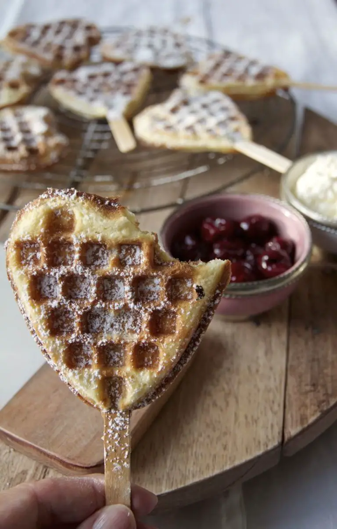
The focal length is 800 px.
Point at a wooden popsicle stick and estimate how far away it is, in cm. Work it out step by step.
Location: (116, 457)
Edge pixels: (114, 410), (118, 503)
Span in the image = √((118 − 114)² + (503 − 410)²) = 93 px
Real span ≈ 3.8 cm
Distance from the camera = focal length × real span ÷ span in the image = 800 × 3.8 ÷ 93 = 32.7 cm
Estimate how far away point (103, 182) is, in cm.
58.9
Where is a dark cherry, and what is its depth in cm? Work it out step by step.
Location: (191, 249)
Edge pixels: (173, 245), (210, 252)
Span in the image = √((210 − 173)² + (252 − 245)²) = 38 px
Real span ≈ 2.2 cm
Distance from the camera = focal length × real span ÷ span in the image = 800 × 2.2 ÷ 38 = 46.3 cm
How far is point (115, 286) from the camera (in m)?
0.325
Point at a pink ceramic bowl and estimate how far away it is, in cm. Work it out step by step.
Location: (236, 210)
Edge pixels: (195, 199), (292, 289)
Span in the image = √((292 − 195)² + (289 − 199)²) = 132 px
Real span ≈ 7.6 cm
Distance from the camera = focal length × real span ÷ span in the image = 800 × 7.6 ÷ 132 = 46.1 cm
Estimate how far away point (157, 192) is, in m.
0.578
